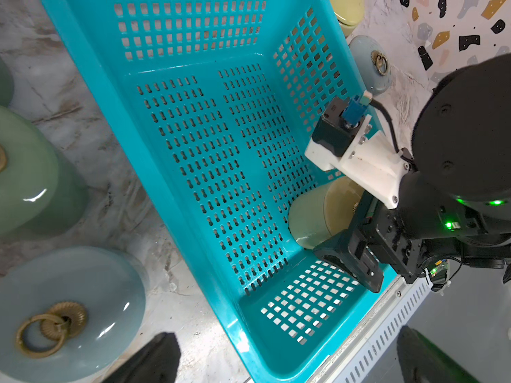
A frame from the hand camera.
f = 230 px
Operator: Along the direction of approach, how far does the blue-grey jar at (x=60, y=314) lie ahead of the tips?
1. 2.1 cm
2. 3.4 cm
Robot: 2
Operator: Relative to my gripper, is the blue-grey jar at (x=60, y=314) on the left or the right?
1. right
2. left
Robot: 2
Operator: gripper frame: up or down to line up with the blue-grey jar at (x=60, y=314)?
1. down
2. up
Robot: 1
